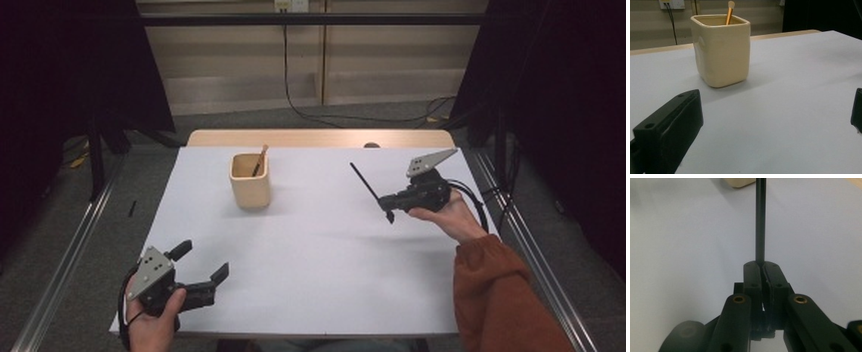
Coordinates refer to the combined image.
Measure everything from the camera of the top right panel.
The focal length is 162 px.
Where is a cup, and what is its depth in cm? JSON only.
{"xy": [721, 49], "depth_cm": 25.0}
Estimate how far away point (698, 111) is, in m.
0.09
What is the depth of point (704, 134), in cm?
20.7
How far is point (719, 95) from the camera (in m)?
0.28
